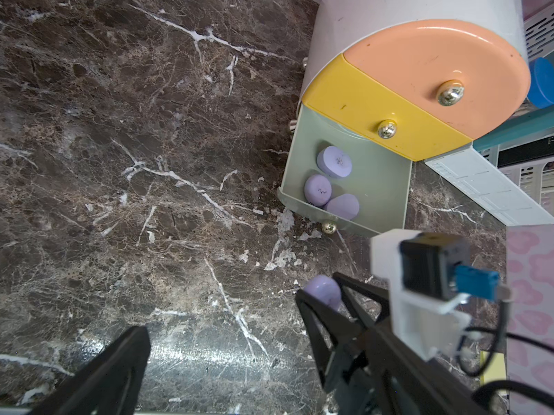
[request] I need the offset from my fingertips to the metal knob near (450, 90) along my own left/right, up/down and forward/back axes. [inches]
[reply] Head 7.6 in to the right, 3.2 in up and 7.6 in forward.
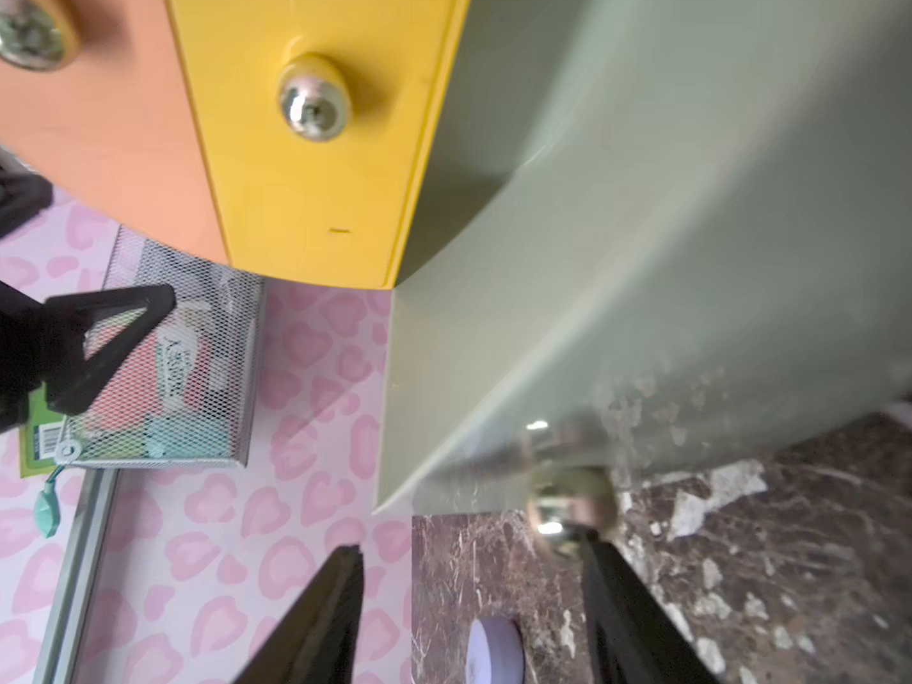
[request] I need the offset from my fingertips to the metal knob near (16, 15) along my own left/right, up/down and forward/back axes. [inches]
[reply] Head 3.5 in to the left, 4.0 in up and 1.5 in forward.
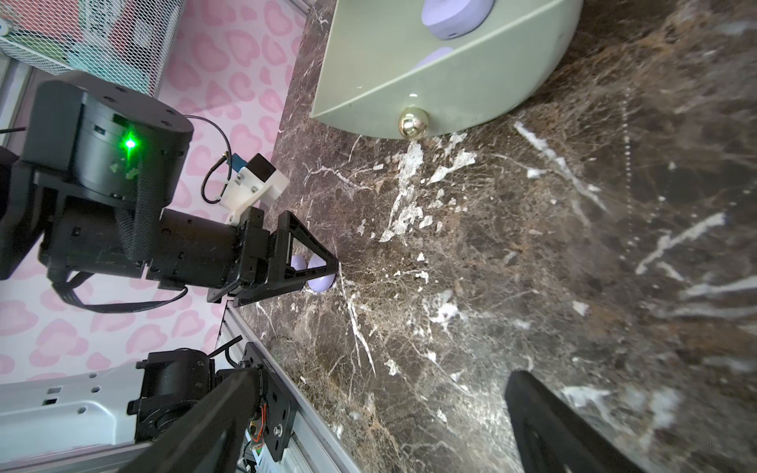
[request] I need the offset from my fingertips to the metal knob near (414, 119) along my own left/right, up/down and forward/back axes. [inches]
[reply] Head 1.0 in to the right, 2.9 in up and 5.8 in forward.
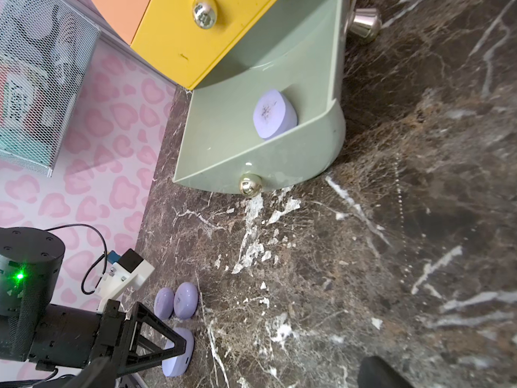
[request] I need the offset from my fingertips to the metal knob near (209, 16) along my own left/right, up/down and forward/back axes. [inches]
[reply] Head 0.9 in to the left, 5.5 in up and 8.1 in forward.
